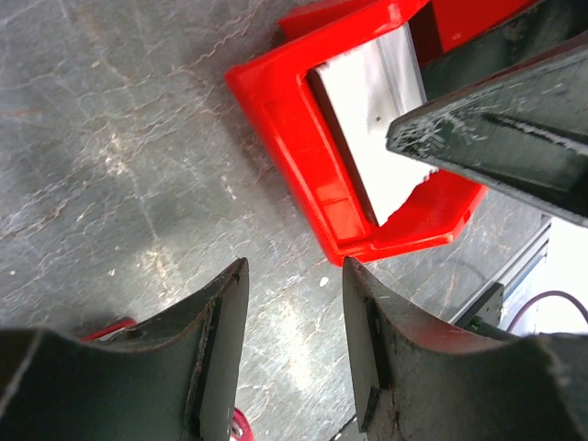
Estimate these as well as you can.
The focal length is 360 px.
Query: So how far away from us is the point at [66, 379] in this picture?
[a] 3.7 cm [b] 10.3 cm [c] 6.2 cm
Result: [a] 3.7 cm
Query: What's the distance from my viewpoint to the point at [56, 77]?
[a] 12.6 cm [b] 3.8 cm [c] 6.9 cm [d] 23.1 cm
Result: [a] 12.6 cm
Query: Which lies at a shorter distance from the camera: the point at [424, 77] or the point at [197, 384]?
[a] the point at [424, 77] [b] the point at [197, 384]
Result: [b] the point at [197, 384]
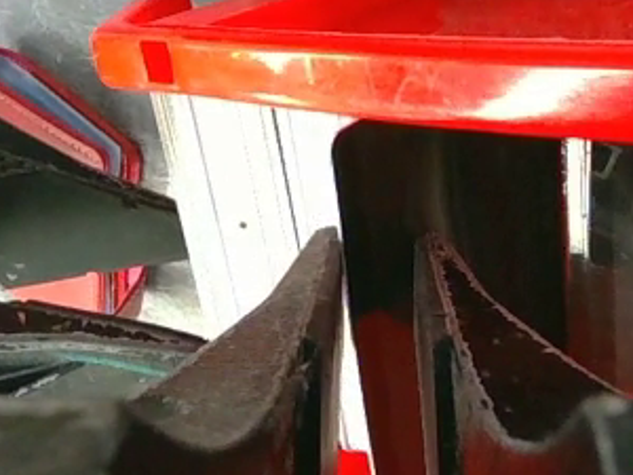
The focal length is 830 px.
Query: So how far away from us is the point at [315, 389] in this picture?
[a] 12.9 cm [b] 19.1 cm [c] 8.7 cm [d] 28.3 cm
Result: [c] 8.7 cm
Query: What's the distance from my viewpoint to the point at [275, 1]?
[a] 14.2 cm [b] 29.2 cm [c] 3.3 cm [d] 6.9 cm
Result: [a] 14.2 cm
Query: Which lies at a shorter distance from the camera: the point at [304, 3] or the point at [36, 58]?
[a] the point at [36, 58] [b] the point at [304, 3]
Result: [b] the point at [304, 3]
